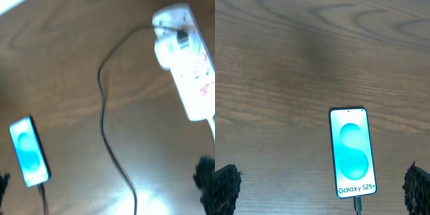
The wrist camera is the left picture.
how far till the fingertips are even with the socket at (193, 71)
about 10.2 inches
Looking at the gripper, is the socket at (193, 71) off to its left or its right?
right
